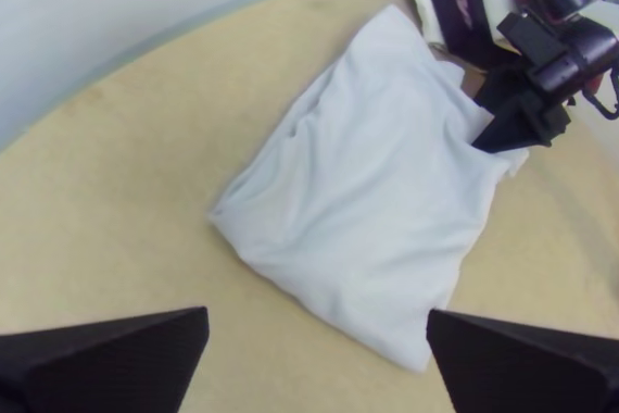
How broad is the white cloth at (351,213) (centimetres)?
20 centimetres
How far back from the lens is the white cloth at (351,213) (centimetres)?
30 centimetres
